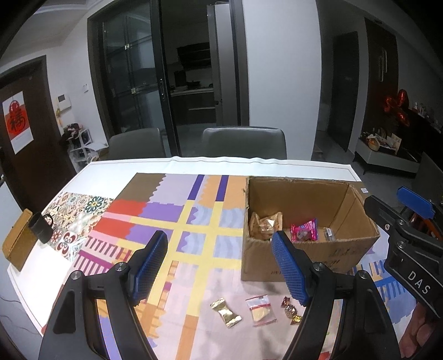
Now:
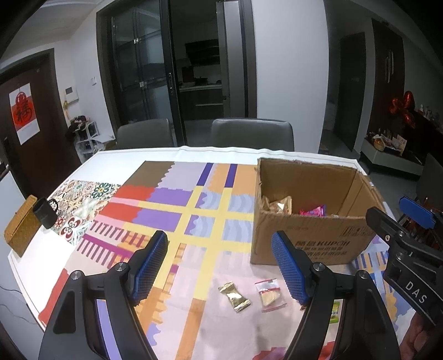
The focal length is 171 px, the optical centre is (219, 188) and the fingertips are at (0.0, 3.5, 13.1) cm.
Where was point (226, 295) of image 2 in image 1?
[218, 312]
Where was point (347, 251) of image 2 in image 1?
[338, 267]
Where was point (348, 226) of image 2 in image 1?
[337, 247]
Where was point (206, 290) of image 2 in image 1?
[198, 307]
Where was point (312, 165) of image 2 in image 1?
[303, 181]
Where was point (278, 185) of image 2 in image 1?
[268, 202]
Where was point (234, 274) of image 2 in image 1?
[226, 290]
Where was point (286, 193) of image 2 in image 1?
[277, 209]
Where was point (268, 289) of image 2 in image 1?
[259, 305]
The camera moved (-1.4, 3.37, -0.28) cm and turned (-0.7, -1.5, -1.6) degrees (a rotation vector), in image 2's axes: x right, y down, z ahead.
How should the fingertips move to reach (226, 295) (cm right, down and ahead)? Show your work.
Same point in image 1: (218, 312)
Lens distortion: too large to triangulate
Estimated depth ≈ 25.8 cm
Right of the camera ≈ 1.3 cm
Down from the camera ≈ 19.0 cm
From the fingertips = (right, down, depth) - fingertips = (1.3, 19.0, 25.8) - (0.0, 3.5, 13.1) = (1.3, 15.5, 12.7) cm
Between the fingers? no
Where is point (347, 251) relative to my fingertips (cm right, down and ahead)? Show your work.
Same point in image 1: (338, 267)
Lens distortion: too large to triangulate
Estimated depth ≈ 23.0 cm
Right of the camera ≈ 23.2 cm
Down from the camera ≈ 11.4 cm
From the fingertips = (right, down, depth) - fingertips = (23.2, 11.4, 23.0) - (0.0, 3.5, 13.1) = (23.2, 7.9, 9.9) cm
Between the fingers? no
